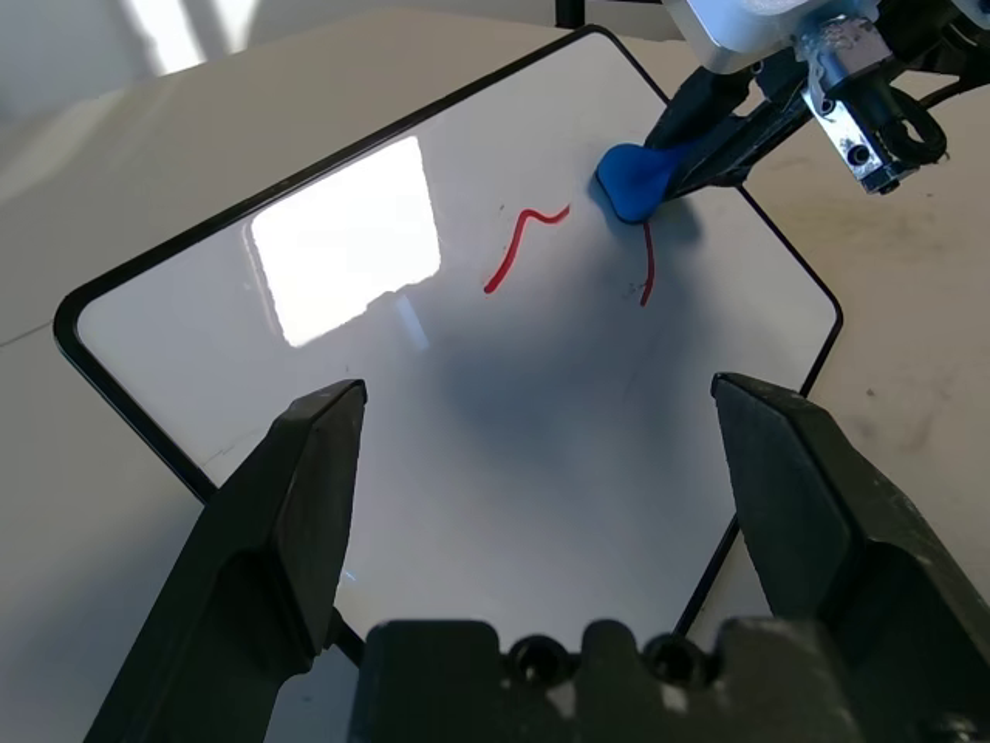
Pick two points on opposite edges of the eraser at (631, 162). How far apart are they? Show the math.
Actual size ≈ 3.1 cm
Opposite edges: (610, 149), (667, 185)
Size in pixels = √((667 − 610)² + (185 − 149)²) = 67 px
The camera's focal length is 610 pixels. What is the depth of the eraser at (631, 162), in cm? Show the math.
Distance = focal length × actual size ÷ size in pixels = 610 × 3.1 ÷ 67 = 28.2 cm
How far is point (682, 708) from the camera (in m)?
0.055
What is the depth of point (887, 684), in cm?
7.4
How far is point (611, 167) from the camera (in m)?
0.275
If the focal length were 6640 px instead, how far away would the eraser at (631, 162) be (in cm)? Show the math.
Distance = focal length × actual size ÷ size in pixels = 6640 × 3.1 ÷ 67 = 307.2 cm
